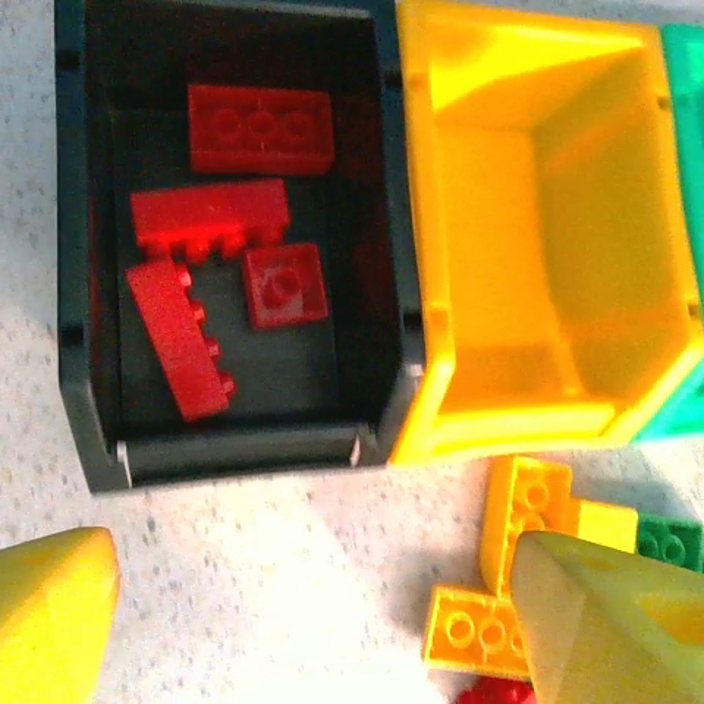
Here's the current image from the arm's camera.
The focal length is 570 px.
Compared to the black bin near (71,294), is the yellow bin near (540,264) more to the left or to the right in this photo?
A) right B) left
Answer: A
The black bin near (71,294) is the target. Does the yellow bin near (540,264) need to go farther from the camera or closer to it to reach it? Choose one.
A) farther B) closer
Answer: B
